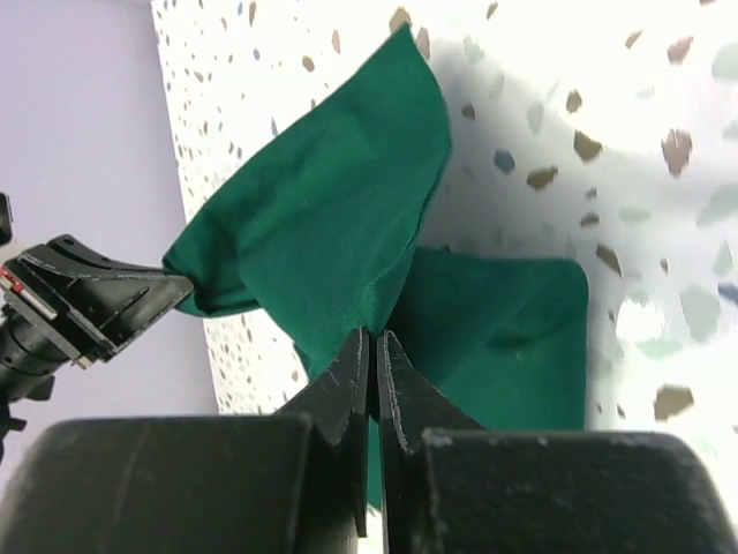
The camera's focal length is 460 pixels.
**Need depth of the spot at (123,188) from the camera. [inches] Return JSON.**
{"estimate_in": 26.8}

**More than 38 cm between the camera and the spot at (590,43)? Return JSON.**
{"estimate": false}

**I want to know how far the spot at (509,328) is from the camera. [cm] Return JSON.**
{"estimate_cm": 26.8}

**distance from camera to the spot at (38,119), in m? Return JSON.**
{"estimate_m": 0.600}

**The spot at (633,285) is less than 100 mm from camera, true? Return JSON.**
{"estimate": false}

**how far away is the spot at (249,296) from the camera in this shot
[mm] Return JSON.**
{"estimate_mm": 359}

